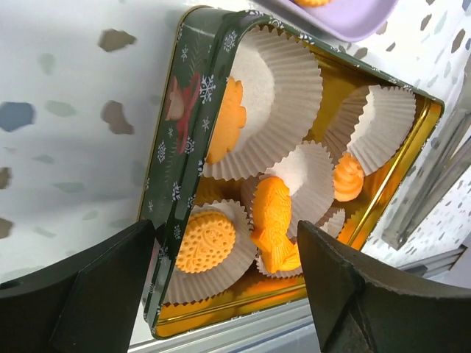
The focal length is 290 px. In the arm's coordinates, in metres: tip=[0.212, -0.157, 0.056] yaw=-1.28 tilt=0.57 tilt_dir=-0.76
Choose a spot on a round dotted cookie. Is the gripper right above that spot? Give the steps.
Round dotted cookie: pixel (210, 233)
Spot straight below the gripper: (201, 196)
Error right in the image: about -0.001 m
Error up in the image: about -0.020 m
Image right, in the arm's axes = (cos(yaw), sin(yaw)) = (cos(-1.28), sin(-1.28)) = (0.287, -0.958)
Image up, in the arm's axes = (-sin(yaw), cos(yaw)) = (0.958, 0.287)
Move = error right * image right + error up * image up = -0.001 * (0.287, -0.958) + (-0.020) * (0.958, 0.287) = (-0.019, -0.005) m
Target = tip + move = (0.212, -0.157) + (-0.019, -0.005) = (0.193, -0.162) m
Length of the move = sqrt((-0.019)^2 + (-0.005)^2) = 0.01965 m
Lined up (within 0.02 m)? 0.01965 < 0.02, so yes
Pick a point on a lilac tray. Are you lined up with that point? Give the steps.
Lilac tray: pixel (350, 20)
Spot straight below the gripper: (201, 196)
Error right in the image: about 0.110 m
Error up in the image: about 0.089 m
Image right, in the arm's axes = (cos(yaw), sin(yaw)) = (cos(-1.28), sin(-1.28)) = (0.287, -0.958)
Image up, in the arm's axes = (-sin(yaw), cos(yaw)) = (0.958, 0.287)
Move = error right * image right + error up * image up = 0.110 * (0.287, -0.958) + 0.089 * (0.958, 0.287) = (0.117, -0.080) m
Target = tip + move = (0.212, -0.157) + (0.117, -0.080) = (0.329, -0.237) m
Length of the move = sqrt(0.117^2 + (-0.080)^2) = 0.142 m
Lined up (within 0.02 m)? 0.142 >= 0.02, so no
